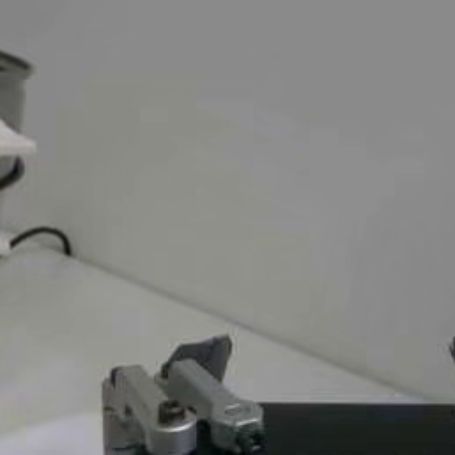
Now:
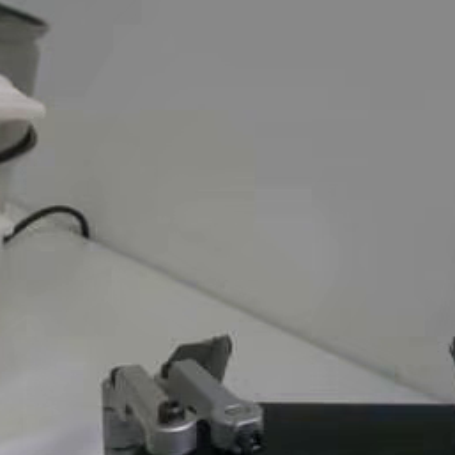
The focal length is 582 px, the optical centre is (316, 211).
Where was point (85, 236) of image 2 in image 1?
[68, 254]
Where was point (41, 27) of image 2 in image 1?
[27, 70]
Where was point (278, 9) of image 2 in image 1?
[241, 39]
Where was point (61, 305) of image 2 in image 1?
[50, 318]
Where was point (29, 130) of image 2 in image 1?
[16, 161]
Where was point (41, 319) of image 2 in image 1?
[32, 331]
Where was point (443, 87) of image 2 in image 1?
[391, 105]
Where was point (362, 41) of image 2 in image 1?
[317, 66]
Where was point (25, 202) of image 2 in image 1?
[11, 225]
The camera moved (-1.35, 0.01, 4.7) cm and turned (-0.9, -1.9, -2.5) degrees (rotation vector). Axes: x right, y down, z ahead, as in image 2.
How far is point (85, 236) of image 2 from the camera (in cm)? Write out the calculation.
In image 1: (68, 254)
Lens distortion: small
With the camera's turn undone = (68, 254) rotated by (0.9, 1.9, 2.5) degrees = (89, 234)
Parallax in x = 89 - 85 = 4 px, too small to triangulate
Estimated depth ≈ 59.7 cm
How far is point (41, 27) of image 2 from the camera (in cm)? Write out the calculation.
In image 1: (27, 70)
Lens distortion: small
With the camera's turn undone = (27, 70) rotated by (0.9, 1.9, 2.5) degrees = (56, 51)
Parallax in y = 51 - 27 = 24 px
Pixels from centre = 51 - 211 = -160 px
Depth = (focal length × move down - pixels from centre × move ahead) / parallax = (582 × 0.01 - (-160) × 4.7) / 24 = (5.82 - (-752)) / 24 = 757.82 / 24 = 31.6 cm
